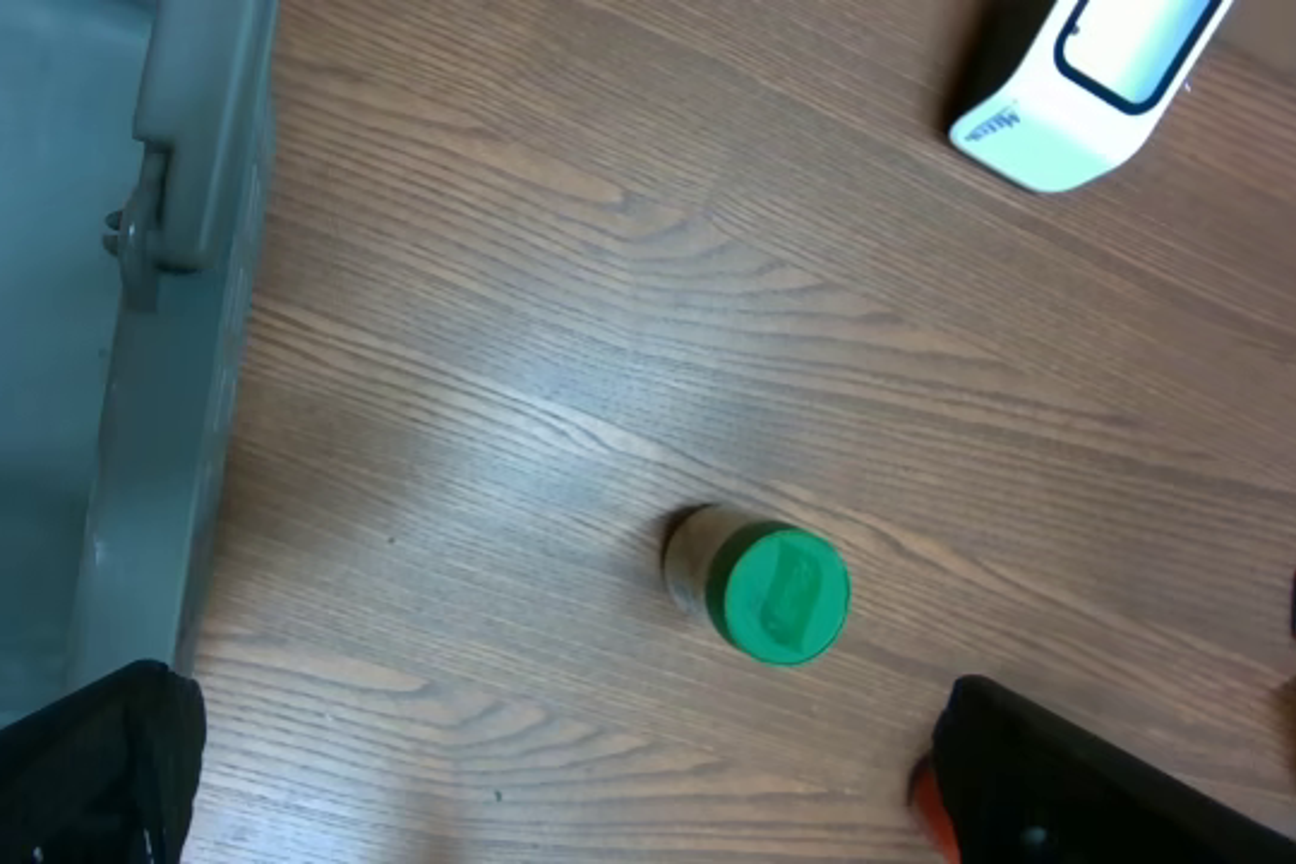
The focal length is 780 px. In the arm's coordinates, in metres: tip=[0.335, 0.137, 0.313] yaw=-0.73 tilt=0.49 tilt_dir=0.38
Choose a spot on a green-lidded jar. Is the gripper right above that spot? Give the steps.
Green-lidded jar: at (759, 579)
Where the gripper would land: (419, 482)
Error right in the image ≈ 0.152 m
Error up in the image ≈ -0.039 m
Image right, in the arm's axes = (cos(yaw), sin(yaw)) = (cos(-0.73), sin(-0.73)) = (0.745, -0.667)
Image up, in the arm's axes = (-sin(yaw), cos(yaw)) = (0.667, 0.745)
Move = error right × image right + error up × image up = 0.152 × (0.745, -0.667) + (-0.039) × (0.667, 0.745) = (0.087, -0.130) m
Goal = tip + move = (0.335, 0.137) + (0.087, -0.130) = (0.422, 0.007) m
Length of the move = √(0.087² + (-0.130)²) = 0.156 m
Lined up (within 0.02 m)? 0.156 ≥ 0.02, so no
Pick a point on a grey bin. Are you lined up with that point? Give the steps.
Grey bin: at (18, 358)
Where the gripper would land: (419, 482)
Error right in the image ≈ -0.184 m
Error up in the image ≈ 0.059 m
Image right, in the arm's axes = (cos(yaw), sin(yaw)) = (cos(-0.73), sin(-0.73)) = (0.745, -0.667)
Image up, in the arm's axes = (-sin(yaw), cos(yaw)) = (0.667, 0.745)
Move = error right × image right + error up × image up = -0.184 × (0.745, -0.667) + 0.059 × (0.667, 0.745) = (-0.098, 0.167) m
Goal = tip + move = (0.335, 0.137) + (-0.098, 0.167) = (0.237, 0.304) m
Length of the move = √((-0.098)² + 0.167²) = 0.194 m
Lined up (within 0.02 m)? 0.194 ≥ 0.02, so no
